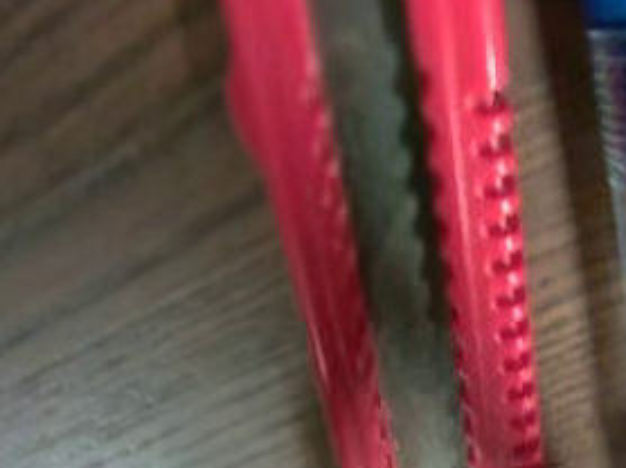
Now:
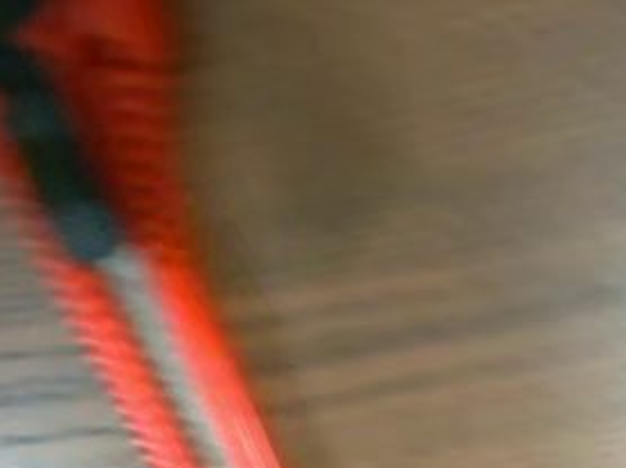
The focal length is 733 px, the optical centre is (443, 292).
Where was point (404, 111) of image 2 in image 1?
out of view
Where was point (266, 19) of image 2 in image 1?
out of view
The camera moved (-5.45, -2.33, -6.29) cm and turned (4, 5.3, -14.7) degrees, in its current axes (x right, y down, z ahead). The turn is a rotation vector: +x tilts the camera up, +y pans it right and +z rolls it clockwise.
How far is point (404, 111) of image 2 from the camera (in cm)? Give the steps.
In image 1: out of view, so can't triangulate
Estimated depth ≈ 12.7 cm
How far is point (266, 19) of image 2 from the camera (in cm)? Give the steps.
In image 1: out of view, so can't triangulate
Estimated depth ≈ 12.1 cm
